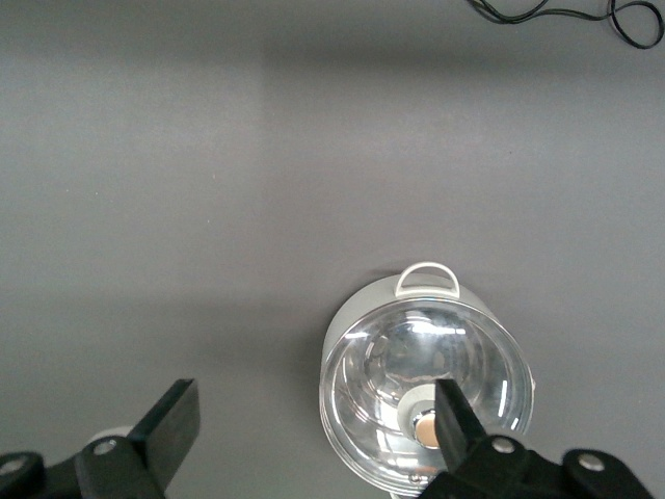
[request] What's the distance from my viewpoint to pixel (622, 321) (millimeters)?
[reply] It's roughly 563 millimeters from the lens.
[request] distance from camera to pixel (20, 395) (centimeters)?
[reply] The depth is 61.0 centimeters.
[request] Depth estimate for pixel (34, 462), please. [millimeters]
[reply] The depth is 100 millimeters.
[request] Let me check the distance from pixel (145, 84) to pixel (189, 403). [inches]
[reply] That's roughly 20.7 inches.
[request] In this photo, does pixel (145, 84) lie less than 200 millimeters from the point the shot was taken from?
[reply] no
